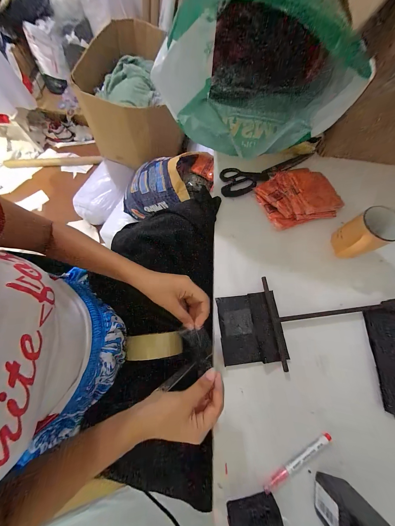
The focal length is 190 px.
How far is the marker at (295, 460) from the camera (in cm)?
31.0
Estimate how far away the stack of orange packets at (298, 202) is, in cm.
45.9
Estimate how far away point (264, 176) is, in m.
0.48
